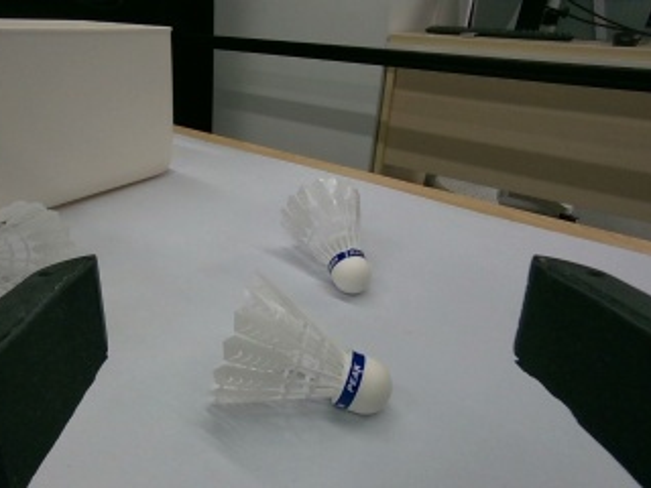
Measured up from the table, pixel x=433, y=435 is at 0.0 centimeters.
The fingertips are 10.3 centimeters off the table.
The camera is 15.9 centimeters above the table.
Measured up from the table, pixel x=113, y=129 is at 6.4 centimeters.
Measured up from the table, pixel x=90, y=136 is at 6.2 centimeters.
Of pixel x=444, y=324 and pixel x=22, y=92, pixel x=22, y=92 is higher.
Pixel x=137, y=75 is 11.0 centimeters above the table.
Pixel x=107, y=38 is 14.2 centimeters above the table.
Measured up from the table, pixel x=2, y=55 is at 13.1 centimeters.
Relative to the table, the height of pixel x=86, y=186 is 1.6 centimeters.
